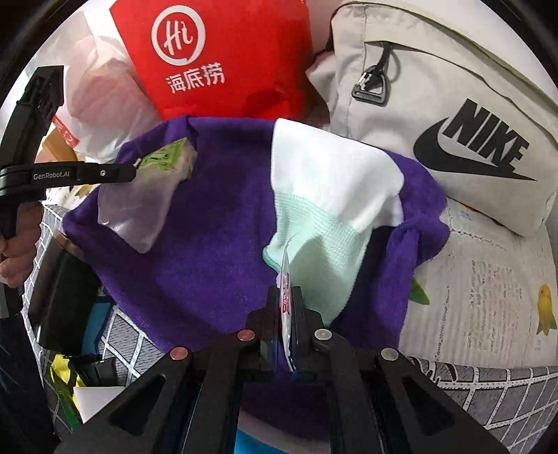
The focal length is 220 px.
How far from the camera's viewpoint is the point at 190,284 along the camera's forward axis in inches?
5.99

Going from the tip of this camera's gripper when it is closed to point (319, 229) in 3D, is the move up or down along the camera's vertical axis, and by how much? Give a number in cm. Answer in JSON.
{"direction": "up", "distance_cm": 4.1}

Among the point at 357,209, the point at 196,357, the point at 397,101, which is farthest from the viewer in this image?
the point at 397,101

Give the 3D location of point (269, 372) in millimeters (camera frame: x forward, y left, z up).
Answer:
(64, 5, -47)

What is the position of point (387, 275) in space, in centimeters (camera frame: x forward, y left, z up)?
(11.9, -6.4, -2.3)

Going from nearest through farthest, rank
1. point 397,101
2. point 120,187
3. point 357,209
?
point 357,209
point 397,101
point 120,187

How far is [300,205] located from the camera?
0.12 m

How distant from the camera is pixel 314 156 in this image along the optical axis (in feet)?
0.35

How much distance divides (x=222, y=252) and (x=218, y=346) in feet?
0.33

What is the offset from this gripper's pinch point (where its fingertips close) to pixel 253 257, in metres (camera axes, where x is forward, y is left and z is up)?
(0.028, 0.023, 0.022)

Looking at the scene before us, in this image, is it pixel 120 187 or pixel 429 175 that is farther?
pixel 120 187

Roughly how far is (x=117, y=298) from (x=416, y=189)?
247mm

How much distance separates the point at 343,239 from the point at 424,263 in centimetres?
8.6

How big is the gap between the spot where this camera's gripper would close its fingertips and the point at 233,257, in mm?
54

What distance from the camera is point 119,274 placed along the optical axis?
0.14 m

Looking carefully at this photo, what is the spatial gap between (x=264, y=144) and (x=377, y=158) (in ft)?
0.45

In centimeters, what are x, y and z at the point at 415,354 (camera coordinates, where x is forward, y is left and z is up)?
(11.1, -9.1, -8.1)

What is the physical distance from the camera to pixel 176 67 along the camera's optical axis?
0.17 m

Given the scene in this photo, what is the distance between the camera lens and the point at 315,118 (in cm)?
24.4

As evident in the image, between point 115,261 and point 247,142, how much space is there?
183mm

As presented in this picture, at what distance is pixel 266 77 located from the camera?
172 millimetres

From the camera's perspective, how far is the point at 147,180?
0.605 feet

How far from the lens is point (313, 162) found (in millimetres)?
108

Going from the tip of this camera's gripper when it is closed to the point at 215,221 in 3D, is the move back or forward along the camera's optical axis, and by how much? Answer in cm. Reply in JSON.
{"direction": "forward", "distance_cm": 5.0}

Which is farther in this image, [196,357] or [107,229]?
[107,229]

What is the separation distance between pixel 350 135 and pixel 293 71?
0.10 meters

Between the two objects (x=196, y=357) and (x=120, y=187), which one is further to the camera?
(x=120, y=187)
